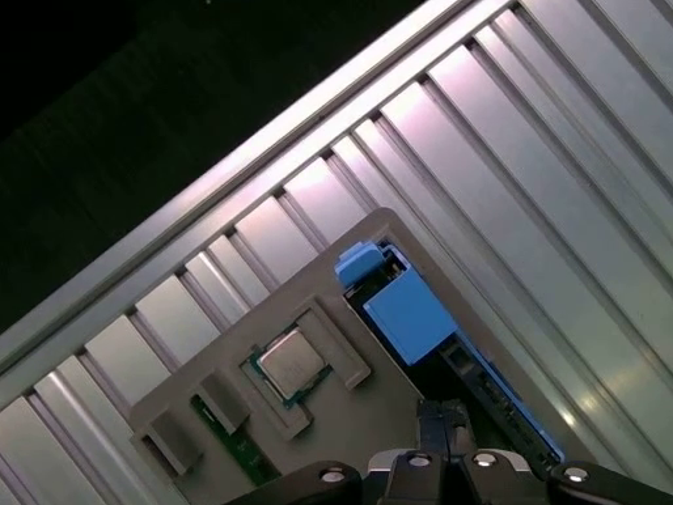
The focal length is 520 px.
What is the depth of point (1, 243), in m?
1.106
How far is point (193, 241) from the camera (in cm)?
32.5
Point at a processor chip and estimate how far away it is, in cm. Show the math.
Pixel: (291, 363)
Endpoints: (273, 343), (309, 387)
Span in pixels = √((309 − 273)² + (387 − 343)²) = 57 px
True span ≈ 3.4 cm
Depth = focal length × true span ÷ span in pixels = 520 × 3.4 ÷ 57 = 31.0 cm
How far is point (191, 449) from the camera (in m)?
0.302
